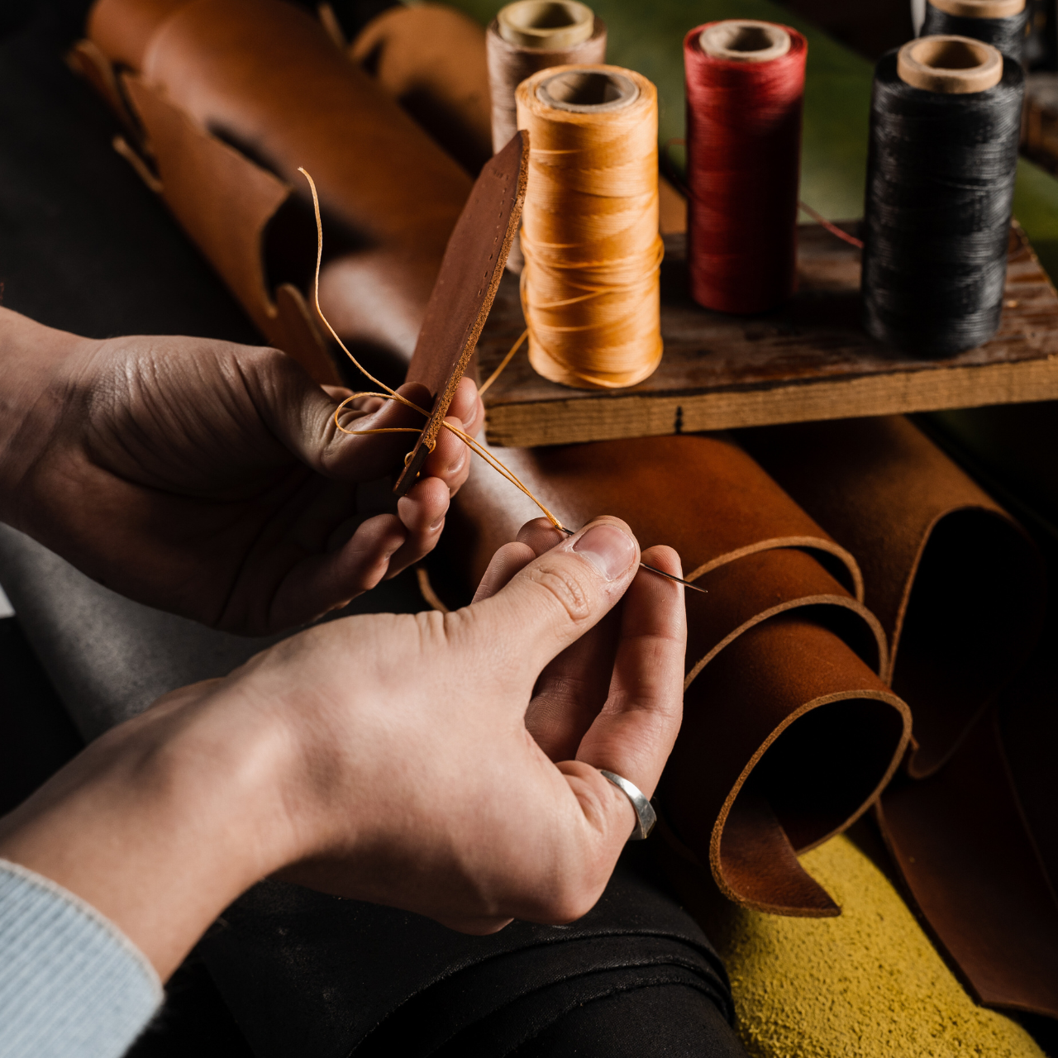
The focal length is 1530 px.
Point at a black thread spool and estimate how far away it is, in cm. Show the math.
Location: (939, 193)
Edge pixels: (926, 355), (951, 37)
Span in pixels = sqrt((951 - 926)^2 + (355 - 37)^2) = 319 px
Real span: about 9.0 cm
Depth = focal length * real span / span in pixels = 1530 * 9.0 / 319 = 43.2 cm
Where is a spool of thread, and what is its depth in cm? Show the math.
Location: (590, 225)
Edge pixels: (588, 66), (597, 386)
Span in pixels = sqrt((597 - 588)^2 + (386 - 66)^2) = 320 px
Real span: about 9.1 cm
Depth = focal length * real span / span in pixels = 1530 * 9.1 / 320 = 43.5 cm
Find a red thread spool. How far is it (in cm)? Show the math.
Location: (743, 161)
Edge pixels: (741, 311), (745, 19)
Span in pixels = sqrt((745 - 741)^2 + (311 - 19)^2) = 292 px
Real span: about 8.7 cm
Depth = focal length * real span / span in pixels = 1530 * 8.7 / 292 = 45.6 cm
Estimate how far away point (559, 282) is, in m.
0.443
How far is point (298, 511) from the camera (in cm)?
47.3
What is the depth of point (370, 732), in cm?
32.2
